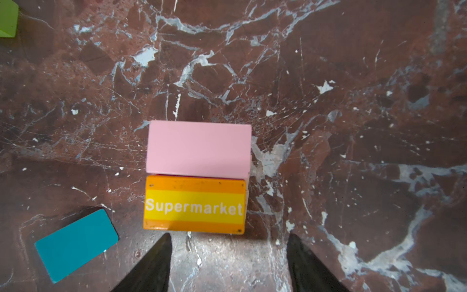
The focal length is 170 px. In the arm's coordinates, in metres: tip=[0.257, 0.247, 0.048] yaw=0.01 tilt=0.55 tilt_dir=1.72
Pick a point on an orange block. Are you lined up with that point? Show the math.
Orange block: pixel (187, 203)
Where the gripper would land: (230, 216)
Gap right in the image ≈ -0.022 m
Gap up in the image ≈ 0.020 m
Image right, in the arm's axes = (cos(yaw), sin(yaw)) = (cos(0.01), sin(0.01)) = (1.000, 0.010)
Image up, in the arm's axes = (-sin(yaw), cos(yaw)) = (-0.010, 1.000)
Move = gap right × image right + gap up × image up = -0.022 × (1.000, 0.010) + 0.020 × (-0.010, 1.000) = (-0.022, 0.020) m
Target = tip + move = (0.257, 0.247) + (-0.022, 0.020) = (0.235, 0.267) m
Distance to move = √((-0.022)² + 0.020²) = 0.030 m
Lined up (within 0.02 m)? 0.030 ≥ 0.02, so no
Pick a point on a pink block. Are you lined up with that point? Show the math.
Pink block: pixel (193, 149)
Where the gripper would land: (230, 216)
Gap right in the image ≈ -0.019 m
Gap up in the image ≈ 0.049 m
Image right, in the arm's axes = (cos(yaw), sin(yaw)) = (cos(0.01), sin(0.01)) = (1.000, 0.010)
Image up, in the arm's axes = (-sin(yaw), cos(yaw)) = (-0.010, 1.000)
Move = gap right × image right + gap up × image up = -0.019 × (1.000, 0.010) + 0.049 × (-0.010, 1.000) = (-0.019, 0.049) m
Target = tip + move = (0.257, 0.247) + (-0.019, 0.049) = (0.238, 0.296) m
Distance to move = √((-0.019)² + 0.049²) = 0.053 m
Lined up (within 0.02 m)? 0.053 ≥ 0.02, so no
